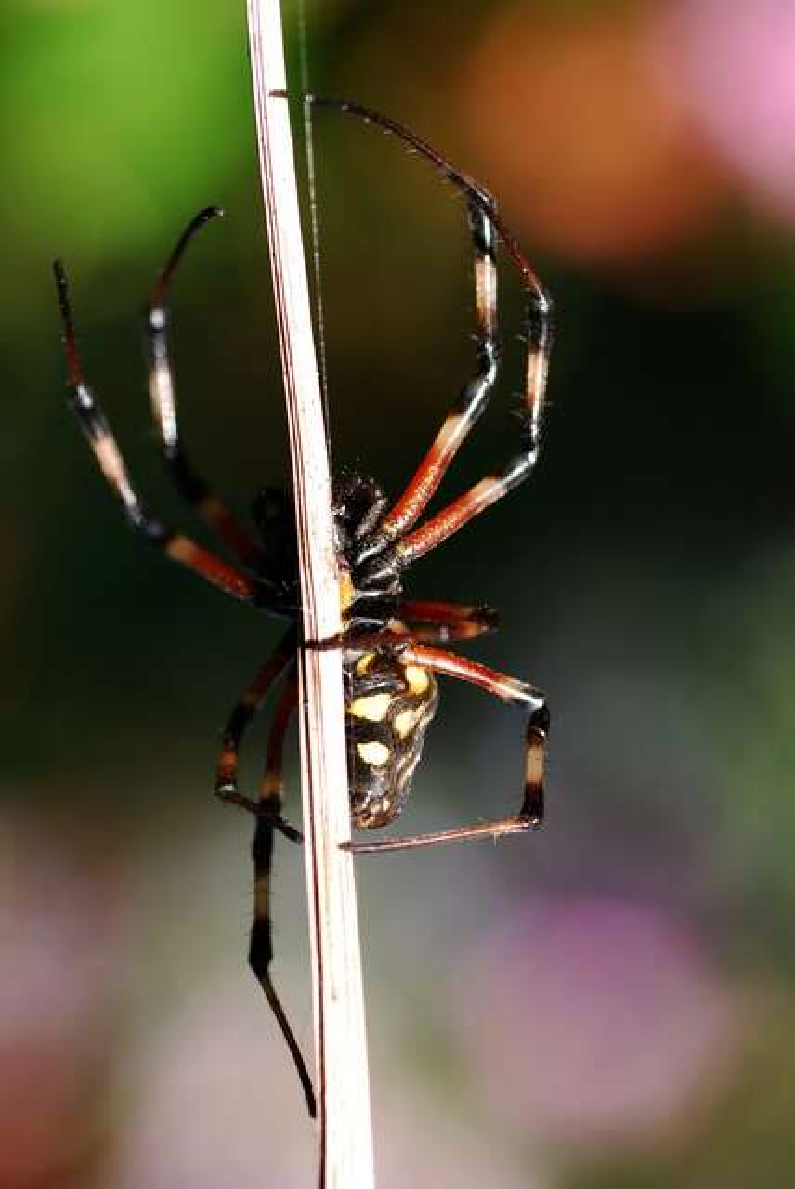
[request] I'd like the real length of the spider at (366, 571), please.
[reply] Around 0.06 m
[request] Along the viewing direction, how far away is the spider at (366, 571)?
[reply] Around 0.14 m
